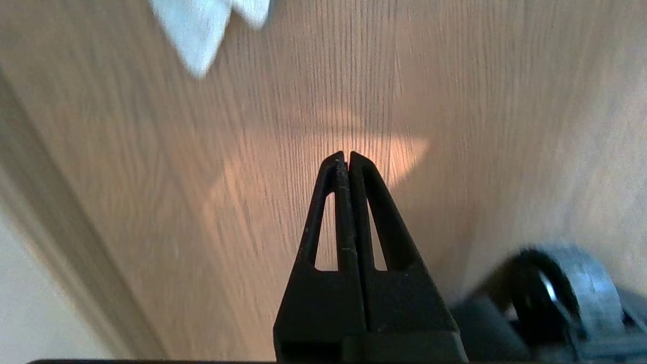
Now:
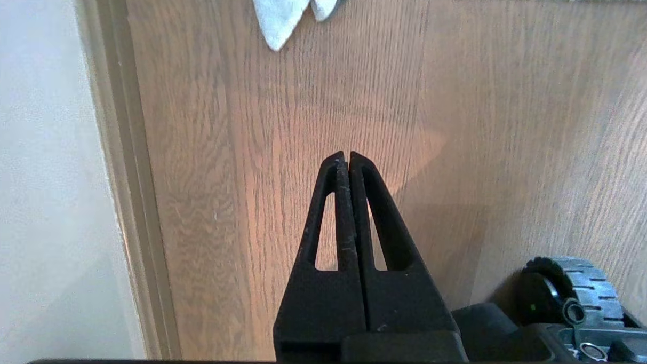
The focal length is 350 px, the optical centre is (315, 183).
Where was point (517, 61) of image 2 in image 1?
[513, 40]
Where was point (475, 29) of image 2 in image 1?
[460, 6]
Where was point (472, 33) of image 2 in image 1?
[456, 12]
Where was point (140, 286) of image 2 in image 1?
[109, 342]
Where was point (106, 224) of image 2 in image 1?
[45, 306]
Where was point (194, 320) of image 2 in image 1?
[182, 343]
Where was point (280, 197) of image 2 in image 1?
[246, 224]
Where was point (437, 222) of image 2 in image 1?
[425, 224]
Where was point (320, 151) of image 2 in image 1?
[283, 174]
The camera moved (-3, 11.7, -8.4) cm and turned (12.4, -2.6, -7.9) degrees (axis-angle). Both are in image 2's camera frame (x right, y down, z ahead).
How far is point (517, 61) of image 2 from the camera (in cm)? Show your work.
Match in image 1: (513, 40)
Lens distortion: small
With the camera's turn undone = (513, 40) rotated by (-12.4, 2.6, 7.9) degrees = (535, 148)
Shift in y = 148 - 61 = 87 px
Pixels from centre = 148 - 183 = -35 px
Depth = (focal length × move down - pixels from centre × move ahead) / shift = (350 × 11.7 - (-35) × (-8.4)) / 87 = (4095 - 294) / 87 = 3801 / 87 = 43.7 cm
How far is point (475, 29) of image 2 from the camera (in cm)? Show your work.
Match in image 1: (460, 6)
Lens distortion: small
With the camera's turn undone = (460, 6) rotated by (-12.4, 2.6, 7.9) degrees = (484, 111)
Shift in y = 111 - 29 = 82 px
Pixels from centre = 111 - 183 = -72 px
Depth = (focal length × move down - pixels from centre × move ahead) / shift = (350 × 11.7 - (-72) × (-8.4)) / 82 = (4095 - 604.8) / 82 = 3490.2 / 82 = 42.6 cm
